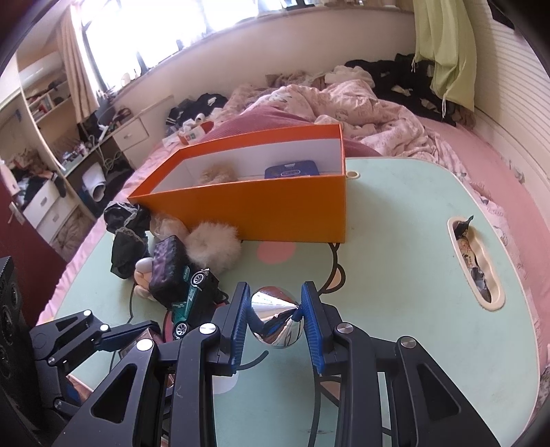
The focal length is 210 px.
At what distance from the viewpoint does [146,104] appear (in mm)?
1333

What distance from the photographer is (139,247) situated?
195mm

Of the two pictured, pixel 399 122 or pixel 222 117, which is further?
pixel 222 117

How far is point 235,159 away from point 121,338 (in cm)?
25.6

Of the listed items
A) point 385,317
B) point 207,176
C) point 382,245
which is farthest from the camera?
point 207,176

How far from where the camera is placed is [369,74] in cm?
76.1

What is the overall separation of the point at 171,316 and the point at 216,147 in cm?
22.7

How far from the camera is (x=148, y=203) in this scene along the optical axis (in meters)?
0.199

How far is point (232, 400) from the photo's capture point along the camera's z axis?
0.335 feet

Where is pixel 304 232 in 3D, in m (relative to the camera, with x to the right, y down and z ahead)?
(0.026, 0.001, 0.180)

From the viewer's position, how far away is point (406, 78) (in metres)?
0.728

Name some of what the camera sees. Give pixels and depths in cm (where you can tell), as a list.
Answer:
- orange box (261,203): 16.4 cm
- mint-green lap table (395,240): 16.5 cm
- blue packet (292,170): 24.2 cm
- pink bed (515,192)
- shiny silver ball (275,320): 10.2 cm

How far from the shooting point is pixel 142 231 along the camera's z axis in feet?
0.663

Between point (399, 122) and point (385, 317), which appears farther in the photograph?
point (399, 122)

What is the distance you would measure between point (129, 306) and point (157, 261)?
3.14 inches

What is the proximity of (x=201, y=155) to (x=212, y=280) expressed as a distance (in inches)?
8.31

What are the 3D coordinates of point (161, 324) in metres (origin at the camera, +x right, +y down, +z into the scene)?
(-0.100, 0.081, 0.155)

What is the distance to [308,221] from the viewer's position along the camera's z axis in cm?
16.9
